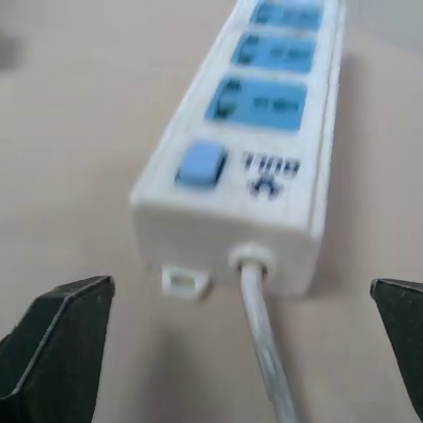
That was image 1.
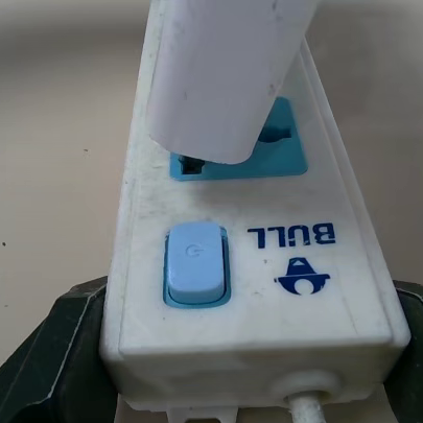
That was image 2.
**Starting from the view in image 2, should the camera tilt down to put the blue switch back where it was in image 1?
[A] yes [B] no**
[A]

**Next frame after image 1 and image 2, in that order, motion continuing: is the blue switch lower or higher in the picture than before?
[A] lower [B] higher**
[A]

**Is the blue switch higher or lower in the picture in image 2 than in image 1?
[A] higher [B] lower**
[B]

